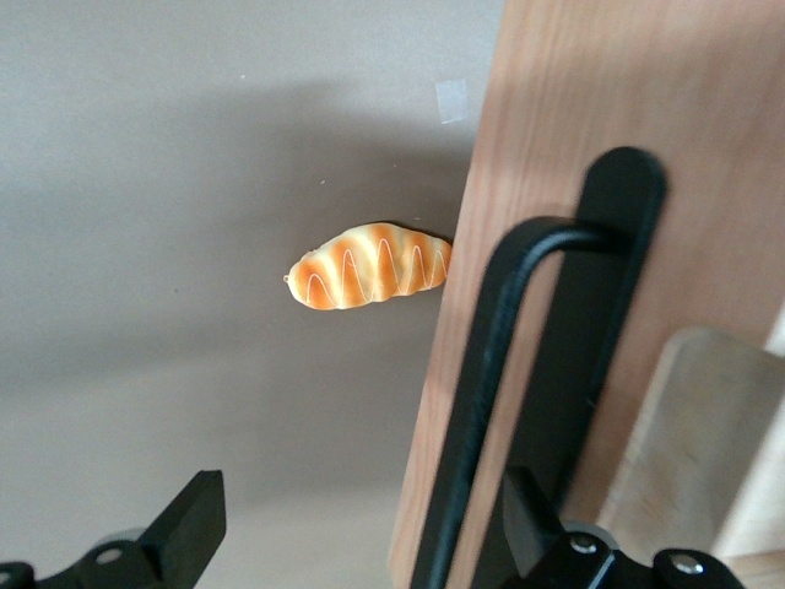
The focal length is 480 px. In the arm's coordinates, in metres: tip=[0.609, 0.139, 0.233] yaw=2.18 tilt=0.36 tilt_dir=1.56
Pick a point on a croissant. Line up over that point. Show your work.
Croissant: pixel (374, 263)
Spot straight below the gripper: (293, 272)
Gap right in the picture ≈ 0.059 m
Gap up in the picture ≈ 0.006 m
Picture right, in the arm's axes = (cos(yaw), sin(yaw)) = (cos(2.18), sin(2.18)) = (-0.572, 0.820)
Picture up, in the arm's axes = (-sin(yaw), cos(yaw)) = (-0.820, -0.572)
Move = gap right × picture right + gap up × picture up = 0.059 × (-0.572, 0.820) + 0.006 × (-0.820, -0.572) = (-0.039, 0.045) m
New position = tip + move = (0.609, 0.139) + (-0.039, 0.045) = (0.570, 0.184) m
Length of the move = √((-0.039)² + 0.045²) = 0.060 m
Lined up to begin with (within 0.02 m)? 0.060 ≥ 0.02, so no
